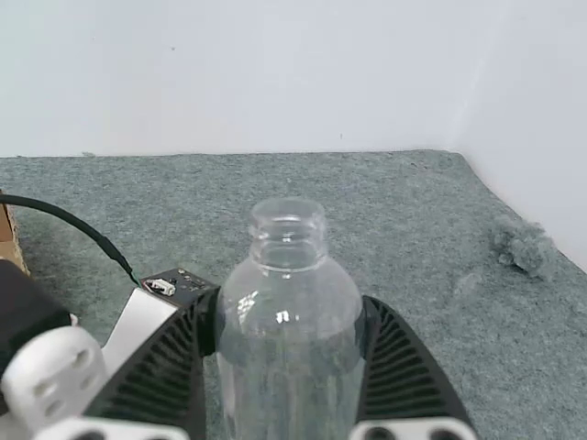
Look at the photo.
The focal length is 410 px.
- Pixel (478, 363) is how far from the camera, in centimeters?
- Estimated at 35.2 centimeters.
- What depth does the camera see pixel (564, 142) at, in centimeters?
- About 50.8 centimeters.
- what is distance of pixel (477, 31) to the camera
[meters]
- Pixel (477, 31) sits about 0.573 meters away.
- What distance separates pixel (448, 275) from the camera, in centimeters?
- Somewhere near 43.6 centimeters.
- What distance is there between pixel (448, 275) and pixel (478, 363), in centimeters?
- roughly 10.5 centimeters
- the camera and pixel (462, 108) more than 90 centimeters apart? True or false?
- False.
